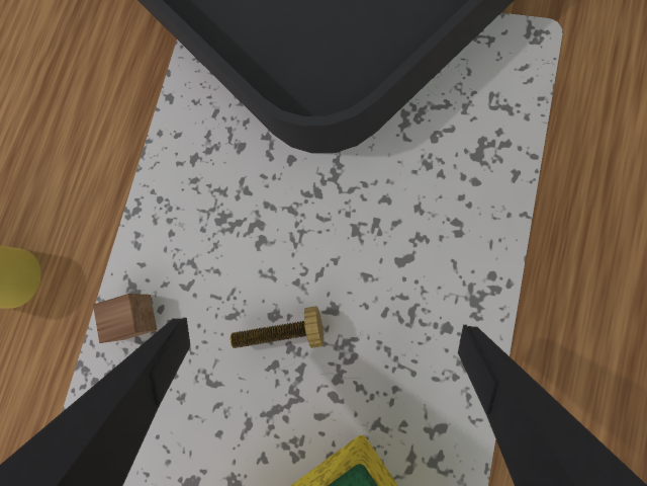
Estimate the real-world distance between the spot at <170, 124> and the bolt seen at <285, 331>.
5.4 inches.
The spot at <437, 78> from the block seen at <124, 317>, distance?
8.0 inches.
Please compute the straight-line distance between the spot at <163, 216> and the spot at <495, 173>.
7.0 inches.
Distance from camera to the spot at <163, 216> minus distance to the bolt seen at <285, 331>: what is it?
1.2 inches.
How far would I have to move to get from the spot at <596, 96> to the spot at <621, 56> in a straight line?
1.0 inches.
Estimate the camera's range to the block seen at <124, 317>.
7.4 inches.
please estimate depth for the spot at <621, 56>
7.9 inches.
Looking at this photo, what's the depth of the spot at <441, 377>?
7.3 inches.
